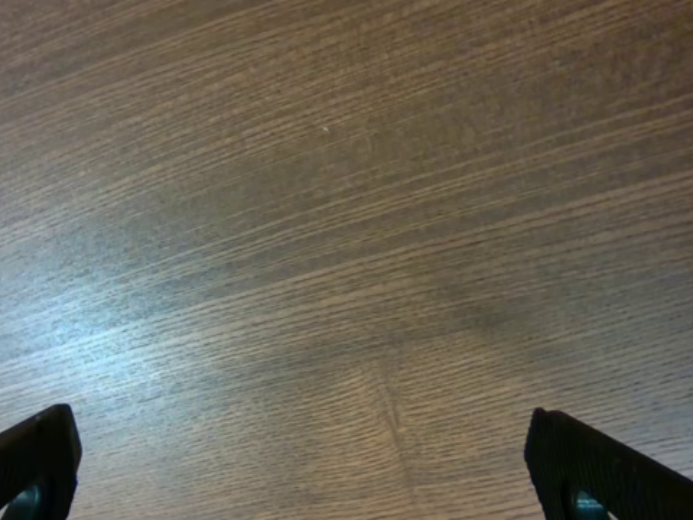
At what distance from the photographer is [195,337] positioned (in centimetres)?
21.5

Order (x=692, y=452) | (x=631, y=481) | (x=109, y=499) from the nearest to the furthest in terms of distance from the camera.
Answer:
(x=631, y=481) → (x=692, y=452) → (x=109, y=499)

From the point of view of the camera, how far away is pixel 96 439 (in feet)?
0.72

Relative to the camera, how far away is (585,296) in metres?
0.19

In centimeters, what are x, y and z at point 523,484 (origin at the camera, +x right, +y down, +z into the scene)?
(7.2, 9.2, 19.5)

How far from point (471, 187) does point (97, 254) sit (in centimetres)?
17.9

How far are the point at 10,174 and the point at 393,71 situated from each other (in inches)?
7.85

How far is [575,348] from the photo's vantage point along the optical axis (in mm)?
194

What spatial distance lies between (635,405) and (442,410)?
7.4cm

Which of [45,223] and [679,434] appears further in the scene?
[45,223]

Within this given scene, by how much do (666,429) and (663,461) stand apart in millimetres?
12

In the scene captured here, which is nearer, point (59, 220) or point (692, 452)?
point (692, 452)

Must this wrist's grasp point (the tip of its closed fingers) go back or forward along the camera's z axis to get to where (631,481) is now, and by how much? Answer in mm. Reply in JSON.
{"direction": "back", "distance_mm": 25}

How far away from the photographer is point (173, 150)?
21.8 centimetres

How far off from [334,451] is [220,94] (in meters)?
0.17

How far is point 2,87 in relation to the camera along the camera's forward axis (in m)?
0.23

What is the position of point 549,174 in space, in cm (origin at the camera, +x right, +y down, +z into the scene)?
(8.2, -3.5, 19.6)

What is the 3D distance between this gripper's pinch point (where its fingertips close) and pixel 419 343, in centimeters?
11.3

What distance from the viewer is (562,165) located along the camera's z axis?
19.5cm

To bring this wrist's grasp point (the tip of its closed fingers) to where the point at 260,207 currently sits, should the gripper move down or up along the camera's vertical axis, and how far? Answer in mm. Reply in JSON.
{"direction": "up", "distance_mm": 59}

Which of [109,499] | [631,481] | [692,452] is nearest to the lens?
[631,481]

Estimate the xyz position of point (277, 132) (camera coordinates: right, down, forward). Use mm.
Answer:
(-32, -58, 211)

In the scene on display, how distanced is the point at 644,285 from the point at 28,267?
0.926 feet

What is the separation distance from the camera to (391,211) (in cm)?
20.4

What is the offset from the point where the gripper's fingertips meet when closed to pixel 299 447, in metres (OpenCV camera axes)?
(-0.014, 0.049, 0.113)

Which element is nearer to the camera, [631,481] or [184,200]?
[631,481]

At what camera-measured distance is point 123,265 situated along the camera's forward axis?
0.22 meters
